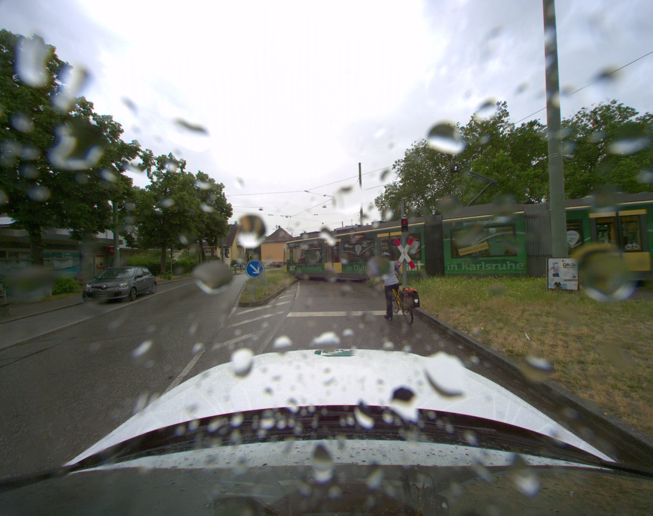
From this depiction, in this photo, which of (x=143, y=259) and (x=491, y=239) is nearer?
(x=491, y=239)

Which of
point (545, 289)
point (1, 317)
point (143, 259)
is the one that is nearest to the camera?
point (545, 289)

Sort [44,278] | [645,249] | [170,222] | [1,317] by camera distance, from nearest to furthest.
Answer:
1. [1,317]
2. [645,249]
3. [44,278]
4. [170,222]

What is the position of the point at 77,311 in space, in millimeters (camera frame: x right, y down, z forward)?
(-9117, 1958, 8787)

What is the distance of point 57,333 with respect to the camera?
623 centimetres

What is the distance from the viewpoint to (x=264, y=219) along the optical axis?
8.85 metres

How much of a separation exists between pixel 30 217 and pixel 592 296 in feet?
75.1

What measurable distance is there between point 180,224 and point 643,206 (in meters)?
27.8

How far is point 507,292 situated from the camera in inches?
271

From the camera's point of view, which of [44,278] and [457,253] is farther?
[44,278]

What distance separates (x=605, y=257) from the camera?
8.73 m

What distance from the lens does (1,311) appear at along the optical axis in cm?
783

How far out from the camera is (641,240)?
846 cm

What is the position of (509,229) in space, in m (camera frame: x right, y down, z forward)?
(7.10, -1.06, 9.71)

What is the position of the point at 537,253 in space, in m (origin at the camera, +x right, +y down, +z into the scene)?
(7.94, -0.12, 9.39)

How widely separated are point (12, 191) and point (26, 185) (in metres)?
1.71

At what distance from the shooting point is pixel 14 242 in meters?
16.1

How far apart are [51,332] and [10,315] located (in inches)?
154

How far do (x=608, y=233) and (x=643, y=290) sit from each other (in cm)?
214

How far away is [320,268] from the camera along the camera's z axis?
54.7 ft

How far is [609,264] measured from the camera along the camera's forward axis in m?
8.69

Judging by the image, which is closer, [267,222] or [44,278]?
[267,222]

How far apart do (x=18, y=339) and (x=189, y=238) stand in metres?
27.6
